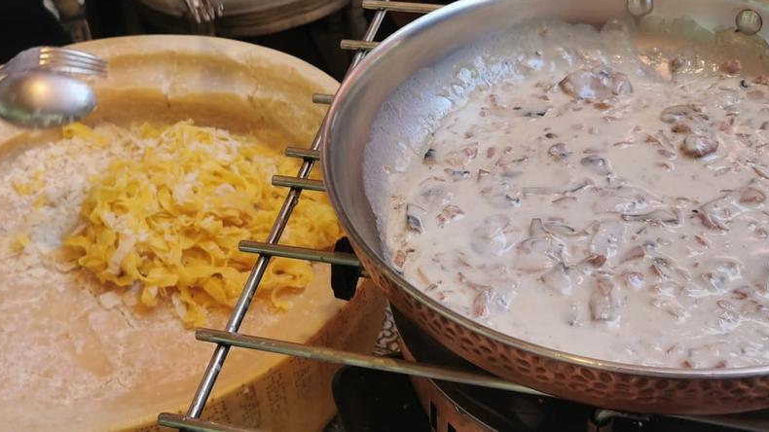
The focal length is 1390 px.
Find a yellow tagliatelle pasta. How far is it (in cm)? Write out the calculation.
Position in the image: (193, 220)
Edge pixels: (83, 217), (337, 224)
Apparent span = √((337 - 83)² + (224 - 217)²) = 254 px
True span ≈ 18.2 cm
Depth = focal length × true span / apparent span = 1390 × 18.2 / 254 = 99.6 cm
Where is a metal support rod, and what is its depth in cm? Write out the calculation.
Position in the image: (264, 259)
Edge pixels: (190, 416), (380, 11)
Apparent span = √((380 - 190)² + (416 - 11)²) = 447 px
True span ≈ 24.0 cm
Depth = focal length × true span / apparent span = 1390 × 24.0 / 447 = 74.6 cm
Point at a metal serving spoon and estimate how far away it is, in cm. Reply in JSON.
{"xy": [26, 100], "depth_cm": 95.1}
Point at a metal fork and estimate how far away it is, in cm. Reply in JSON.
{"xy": [23, 63], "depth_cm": 96.1}
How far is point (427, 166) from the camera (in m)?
0.799
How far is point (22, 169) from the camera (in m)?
1.100
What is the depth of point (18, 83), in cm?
95.2
